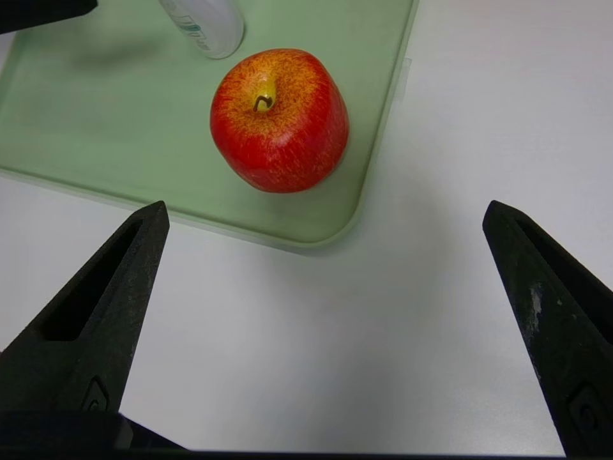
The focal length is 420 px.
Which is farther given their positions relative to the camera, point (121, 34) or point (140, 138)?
point (121, 34)

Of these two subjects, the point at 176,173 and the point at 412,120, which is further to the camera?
the point at 176,173

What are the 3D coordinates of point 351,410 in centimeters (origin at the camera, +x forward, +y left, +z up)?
(23.7, -2.5, -10.3)

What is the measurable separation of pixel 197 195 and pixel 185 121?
0.063m

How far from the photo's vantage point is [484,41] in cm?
26.3

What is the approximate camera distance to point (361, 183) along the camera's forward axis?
10.37 inches

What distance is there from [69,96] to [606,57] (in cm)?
40.4

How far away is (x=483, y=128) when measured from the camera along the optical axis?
251 millimetres

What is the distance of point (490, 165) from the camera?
0.245 m

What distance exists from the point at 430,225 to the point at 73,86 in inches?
13.12

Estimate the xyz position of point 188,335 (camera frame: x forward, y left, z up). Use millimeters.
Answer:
(279, 81, -72)

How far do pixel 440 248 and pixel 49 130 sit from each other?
0.346m

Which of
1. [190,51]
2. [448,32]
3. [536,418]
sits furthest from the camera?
[190,51]

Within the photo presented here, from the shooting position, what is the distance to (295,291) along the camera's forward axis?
0.263 meters

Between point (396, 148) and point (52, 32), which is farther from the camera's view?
point (52, 32)

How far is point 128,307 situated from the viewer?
91 mm

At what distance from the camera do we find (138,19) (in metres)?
0.359

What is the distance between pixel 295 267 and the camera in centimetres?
26.6

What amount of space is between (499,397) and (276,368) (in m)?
0.125

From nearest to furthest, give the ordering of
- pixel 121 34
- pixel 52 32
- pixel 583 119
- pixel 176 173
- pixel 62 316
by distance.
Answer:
pixel 62 316, pixel 583 119, pixel 176 173, pixel 121 34, pixel 52 32

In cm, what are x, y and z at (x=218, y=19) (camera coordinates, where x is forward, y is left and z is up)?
(28.8, 6.2, 14.8)

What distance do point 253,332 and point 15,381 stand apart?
0.679ft

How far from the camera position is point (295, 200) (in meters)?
0.275
